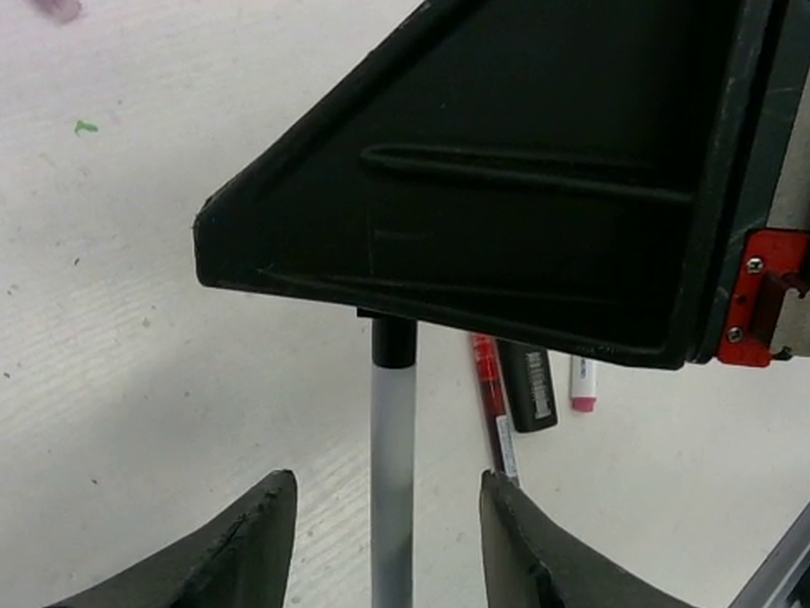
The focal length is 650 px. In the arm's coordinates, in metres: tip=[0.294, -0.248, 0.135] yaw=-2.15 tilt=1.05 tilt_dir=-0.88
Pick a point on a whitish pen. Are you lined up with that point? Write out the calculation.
Whitish pen: at (390, 467)
Where the gripper would land if it went straight down: (396, 479)
Offset right in the image: about -0.007 m
Offset up in the image: about 0.003 m
Image right, in the arm's axes = (cos(yaw), sin(yaw)) = (cos(-2.15), sin(-2.15)) = (-0.547, -0.837)
Image up, in the arm's axes = (-sin(yaw), cos(yaw)) = (0.837, -0.547)
Move = offset right * image right + offset up * image up = -0.007 * (-0.547, -0.837) + 0.003 * (0.837, -0.547) = (0.006, 0.004) m
New position = tip + move = (0.294, -0.248) + (0.006, 0.004) = (0.300, -0.244) m
Distance to move = sqrt(0.006^2 + 0.004^2) = 0.007 m
Lined up (within 0.02 m)? 0.007 < 0.02, so yes
